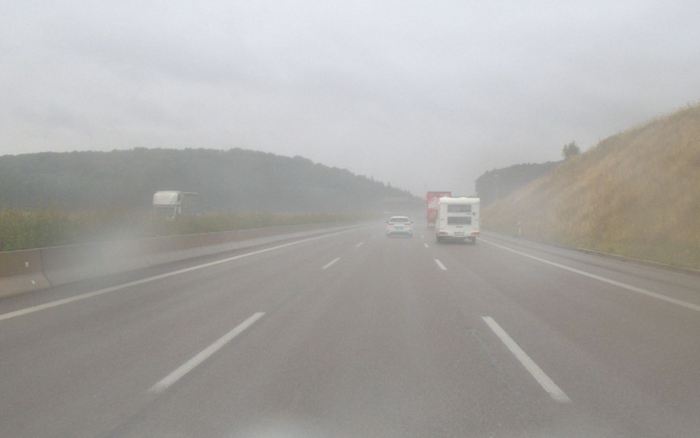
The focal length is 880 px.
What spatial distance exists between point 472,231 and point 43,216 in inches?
1184

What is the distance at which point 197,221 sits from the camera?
3445 cm

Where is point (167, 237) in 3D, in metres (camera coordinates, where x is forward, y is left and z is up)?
(28.59, 5.83, -0.56)

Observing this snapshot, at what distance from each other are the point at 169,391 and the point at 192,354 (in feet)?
7.09

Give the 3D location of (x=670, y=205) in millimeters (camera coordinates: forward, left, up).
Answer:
(43412, -16212, 642)

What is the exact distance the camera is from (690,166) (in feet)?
163

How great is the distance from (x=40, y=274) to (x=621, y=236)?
35065 mm

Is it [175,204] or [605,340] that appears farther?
[175,204]

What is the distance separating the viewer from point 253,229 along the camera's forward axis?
4371 cm

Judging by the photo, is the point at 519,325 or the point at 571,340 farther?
the point at 519,325

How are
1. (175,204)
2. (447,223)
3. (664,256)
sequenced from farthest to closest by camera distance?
1. (175,204)
2. (447,223)
3. (664,256)

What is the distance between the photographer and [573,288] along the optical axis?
18.6 m

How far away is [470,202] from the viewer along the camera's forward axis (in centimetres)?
4706

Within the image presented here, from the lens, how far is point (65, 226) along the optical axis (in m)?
20.9

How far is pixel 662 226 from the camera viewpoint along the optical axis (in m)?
39.4

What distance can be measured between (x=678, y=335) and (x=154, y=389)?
6.78 m

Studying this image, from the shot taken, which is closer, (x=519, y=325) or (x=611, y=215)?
(x=519, y=325)

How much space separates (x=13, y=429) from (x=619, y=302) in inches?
458

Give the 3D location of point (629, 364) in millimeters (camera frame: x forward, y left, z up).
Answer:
(8975, -2917, -1451)

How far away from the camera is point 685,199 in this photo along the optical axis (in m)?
41.5

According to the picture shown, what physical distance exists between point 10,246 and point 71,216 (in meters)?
4.04

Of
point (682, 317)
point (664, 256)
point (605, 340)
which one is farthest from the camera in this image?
point (664, 256)

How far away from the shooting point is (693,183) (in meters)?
44.1
